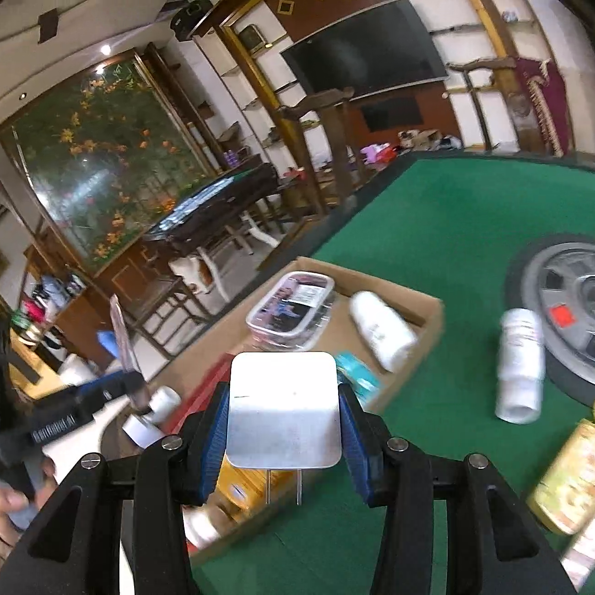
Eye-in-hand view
Express, in the camera's frame, the shift needed to bring the cardboard box located at [419, 308] to the location of the white bottle located at [388, 335]: left/right, up/down, forward/back. I need it in cm. No need to be exact. Use signs: + is right and down and forward.
(-3, +2, -1)
Is the width of the white bottle larger than 5.7 centimeters? Write 1 for yes and 0 for no.
0
